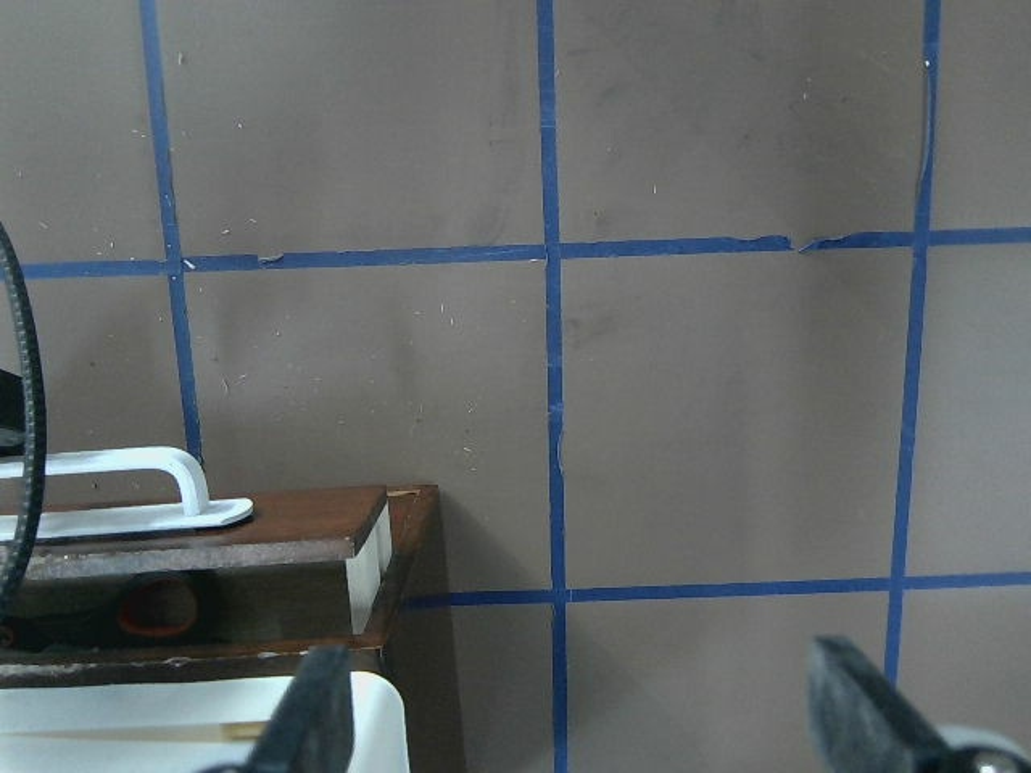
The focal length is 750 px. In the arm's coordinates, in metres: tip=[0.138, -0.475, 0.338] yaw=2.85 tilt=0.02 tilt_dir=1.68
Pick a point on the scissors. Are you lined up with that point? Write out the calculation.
Scissors: at (157, 606)
Going straight down, the gripper lands at: (536, 411)
Offset right in the image ≈ -0.195 m
Offset up in the image ≈ -0.072 m
Image right, in the arm's axes = (cos(yaw), sin(yaw)) = (cos(2.85), sin(2.85)) = (-0.958, 0.287)
Image up, in the arm's axes = (-sin(yaw), cos(yaw)) = (-0.287, -0.958)
Move = offset right * image right + offset up * image up = -0.195 * (-0.958, 0.287) + (-0.072) * (-0.287, -0.958) = (0.207, 0.013) m
Goal = tip + move = (0.138, -0.475) + (0.207, 0.013) = (0.345, -0.462) m
Distance to move = sqrt(0.207^2 + 0.013^2) = 0.207 m
Lined up (within 0.02 m)? 0.207 >= 0.02, so no
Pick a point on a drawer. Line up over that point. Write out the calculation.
Drawer: at (192, 549)
Going straight down, the gripper lands at: (536, 411)
Offset right in the image ≈ -0.167 m
Offset up in the image ≈ -0.039 m
Image right, in the arm's axes = (cos(yaw), sin(yaw)) = (cos(2.85), sin(2.85)) = (-0.958, 0.287)
Image up, in the arm's axes = (-sin(yaw), cos(yaw)) = (-0.287, -0.958)
Move = offset right * image right + offset up * image up = -0.167 * (-0.958, 0.287) + (-0.039) * (-0.287, -0.958) = (0.171, -0.011) m
Goal = tip + move = (0.138, -0.475) + (0.171, -0.011) = (0.309, -0.486) m
Distance to move = sqrt(0.171^2 + (-0.011)^2) = 0.171 m
Lined up before the move (within 0.02 m)? 0.171 >= 0.02, so no
